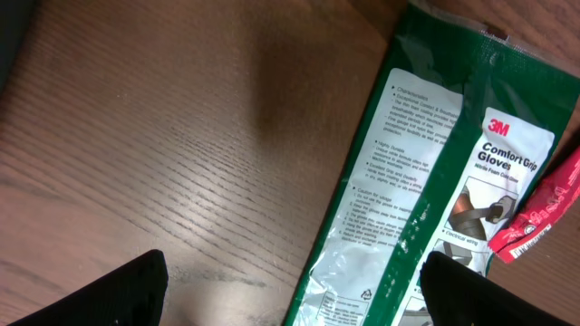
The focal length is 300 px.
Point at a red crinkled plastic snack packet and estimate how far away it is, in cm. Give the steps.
Position in the image: (555, 196)
Endpoints: (531, 195), (558, 219)
Span in pixels = √((558 - 531)² + (219 - 195)²) = 36 px
Actual span ≈ 2.5 cm
Distance = focal length · actual span / span in pixels = 300 · 2.5 / 36 = 20.8 cm
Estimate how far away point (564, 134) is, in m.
0.20
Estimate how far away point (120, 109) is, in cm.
18.7
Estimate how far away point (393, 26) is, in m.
0.18
